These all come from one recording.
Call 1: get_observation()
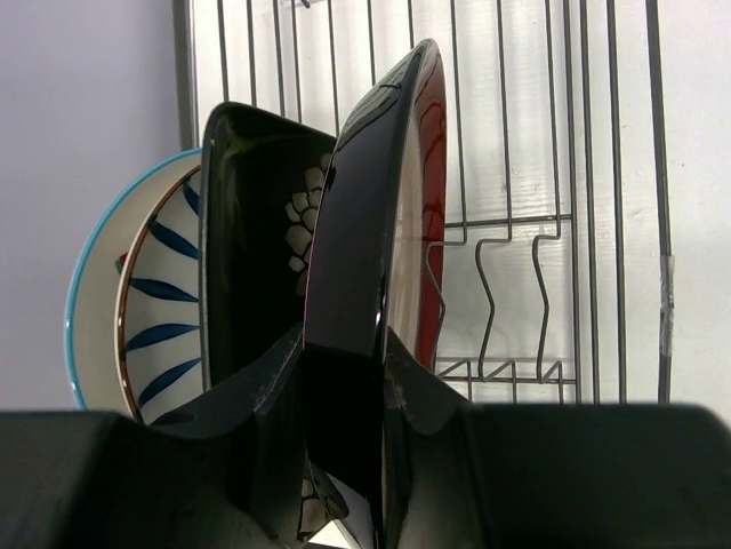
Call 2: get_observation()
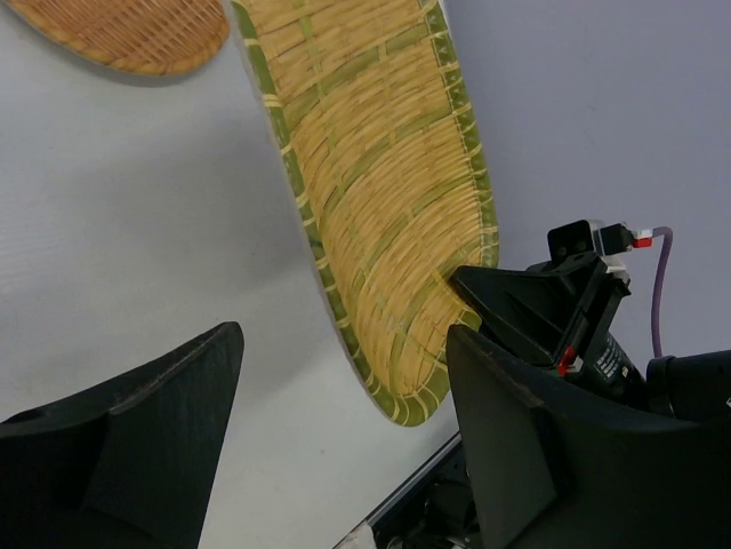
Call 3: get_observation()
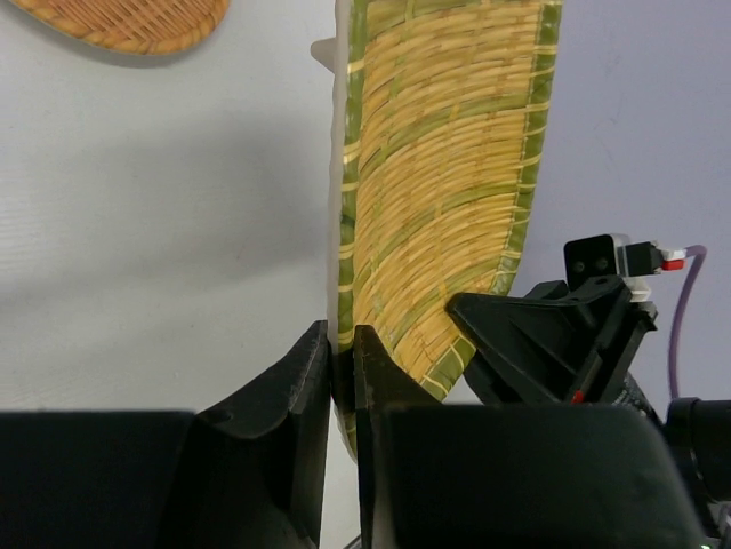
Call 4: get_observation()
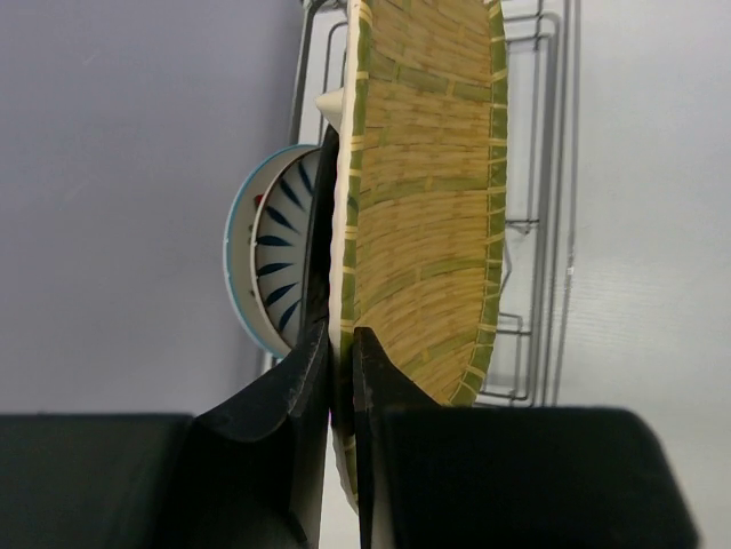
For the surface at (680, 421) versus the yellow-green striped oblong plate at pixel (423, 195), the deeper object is the surface at (680, 421).
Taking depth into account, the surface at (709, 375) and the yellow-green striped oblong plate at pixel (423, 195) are 0.358 m apart.
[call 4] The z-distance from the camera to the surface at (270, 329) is 0.364 m.
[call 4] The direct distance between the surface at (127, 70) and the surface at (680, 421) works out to 0.580 m.
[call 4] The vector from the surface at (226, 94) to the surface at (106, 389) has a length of 0.339 m.
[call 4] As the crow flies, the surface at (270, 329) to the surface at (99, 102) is 0.240 m.
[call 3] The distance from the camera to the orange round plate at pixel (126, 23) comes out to 0.272 m.
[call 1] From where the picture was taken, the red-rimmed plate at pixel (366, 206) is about 0.107 m away.
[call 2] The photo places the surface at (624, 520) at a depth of 0.057 m.
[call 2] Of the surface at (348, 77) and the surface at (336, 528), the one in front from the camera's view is the surface at (348, 77).
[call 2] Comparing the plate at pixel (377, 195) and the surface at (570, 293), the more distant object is the surface at (570, 293).
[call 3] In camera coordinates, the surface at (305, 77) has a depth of 0.387 m.
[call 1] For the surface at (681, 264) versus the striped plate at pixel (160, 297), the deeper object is the surface at (681, 264).
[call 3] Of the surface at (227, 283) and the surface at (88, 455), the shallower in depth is the surface at (88, 455).
